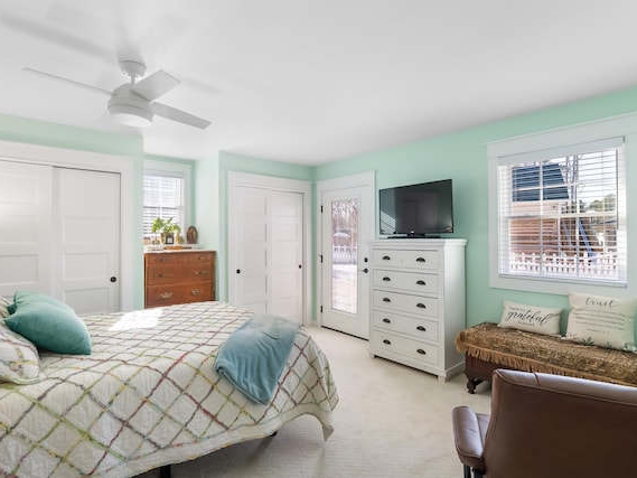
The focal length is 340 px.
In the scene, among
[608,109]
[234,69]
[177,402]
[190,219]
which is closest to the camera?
[177,402]

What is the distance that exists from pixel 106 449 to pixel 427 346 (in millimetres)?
2785

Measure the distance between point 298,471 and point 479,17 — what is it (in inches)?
104

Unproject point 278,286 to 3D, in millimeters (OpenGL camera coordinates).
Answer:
(-594, -685, -4956)

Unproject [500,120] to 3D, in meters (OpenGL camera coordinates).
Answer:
(1.75, 1.14, -3.35)

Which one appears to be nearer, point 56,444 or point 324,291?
point 56,444

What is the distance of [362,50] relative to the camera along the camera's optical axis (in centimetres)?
206

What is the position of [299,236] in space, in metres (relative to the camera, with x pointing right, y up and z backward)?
(-0.30, 0.03, -5.24)

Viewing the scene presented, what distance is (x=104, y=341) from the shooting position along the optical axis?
6.68ft

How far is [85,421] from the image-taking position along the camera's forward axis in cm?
145

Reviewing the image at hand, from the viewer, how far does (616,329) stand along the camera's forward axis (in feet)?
8.52

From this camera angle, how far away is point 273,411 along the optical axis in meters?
2.00

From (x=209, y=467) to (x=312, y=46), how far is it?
2536mm

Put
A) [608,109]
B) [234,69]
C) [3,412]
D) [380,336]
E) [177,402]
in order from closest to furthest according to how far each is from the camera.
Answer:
[3,412], [177,402], [234,69], [608,109], [380,336]

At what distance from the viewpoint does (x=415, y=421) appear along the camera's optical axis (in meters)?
2.55

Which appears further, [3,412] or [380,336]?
[380,336]

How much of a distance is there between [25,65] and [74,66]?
326 mm

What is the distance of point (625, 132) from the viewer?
8.81 feet

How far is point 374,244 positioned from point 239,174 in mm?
2034

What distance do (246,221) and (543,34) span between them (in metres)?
3.62

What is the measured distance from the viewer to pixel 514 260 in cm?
334

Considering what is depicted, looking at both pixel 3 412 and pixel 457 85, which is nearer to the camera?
pixel 3 412

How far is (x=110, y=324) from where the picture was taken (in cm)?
243
